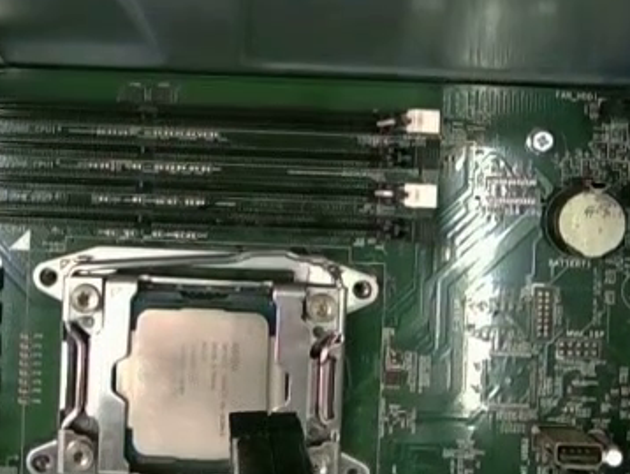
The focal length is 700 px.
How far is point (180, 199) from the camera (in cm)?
20.9
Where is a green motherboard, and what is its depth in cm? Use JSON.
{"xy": [511, 319], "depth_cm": 20.9}
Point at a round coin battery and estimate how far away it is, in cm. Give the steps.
Pixel: (585, 221)
Endpoints: (544, 222), (625, 222)
Span in pixels = 625 - 544 = 81 px
Actual span ≈ 2.3 cm
Distance = focal length * actual span / span in pixels = 700 * 2.3 / 81 = 19.9 cm
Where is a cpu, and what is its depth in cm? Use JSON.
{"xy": [185, 379], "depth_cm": 20.1}
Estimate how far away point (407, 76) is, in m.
0.21
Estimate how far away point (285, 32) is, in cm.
16.3
